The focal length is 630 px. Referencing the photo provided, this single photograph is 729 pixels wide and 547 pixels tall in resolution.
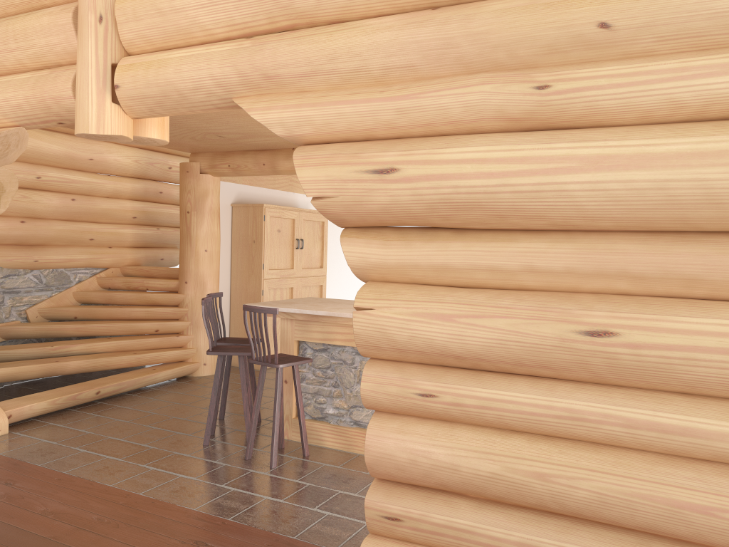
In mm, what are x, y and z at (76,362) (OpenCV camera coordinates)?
(-3270, 1015, 7169)

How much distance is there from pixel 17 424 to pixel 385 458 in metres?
4.40

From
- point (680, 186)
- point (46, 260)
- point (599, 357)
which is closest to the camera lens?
point (680, 186)

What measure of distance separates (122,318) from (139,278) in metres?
0.63

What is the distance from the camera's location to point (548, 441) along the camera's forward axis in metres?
3.24

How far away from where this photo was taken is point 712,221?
2.86 metres

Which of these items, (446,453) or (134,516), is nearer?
(446,453)

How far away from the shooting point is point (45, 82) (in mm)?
4886

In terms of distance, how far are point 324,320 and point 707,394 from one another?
3.36m

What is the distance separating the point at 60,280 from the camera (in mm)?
8332

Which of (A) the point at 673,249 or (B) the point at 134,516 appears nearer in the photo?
(A) the point at 673,249

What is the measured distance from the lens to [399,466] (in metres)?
3.54

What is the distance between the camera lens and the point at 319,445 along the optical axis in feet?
19.0

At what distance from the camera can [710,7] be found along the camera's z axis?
2.79 m

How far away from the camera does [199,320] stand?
28.3 ft

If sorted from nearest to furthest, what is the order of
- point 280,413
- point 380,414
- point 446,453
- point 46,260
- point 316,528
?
point 446,453, point 380,414, point 316,528, point 280,413, point 46,260

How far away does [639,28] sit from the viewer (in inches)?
116

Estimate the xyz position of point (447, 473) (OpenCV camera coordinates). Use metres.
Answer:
(0.45, 1.08, 3.41)

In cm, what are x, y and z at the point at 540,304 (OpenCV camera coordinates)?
(90, 16, 321)

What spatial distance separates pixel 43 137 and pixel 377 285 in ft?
20.0

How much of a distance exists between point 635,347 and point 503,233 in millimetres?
897

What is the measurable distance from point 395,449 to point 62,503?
8.14 ft

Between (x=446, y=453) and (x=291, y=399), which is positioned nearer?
(x=446, y=453)
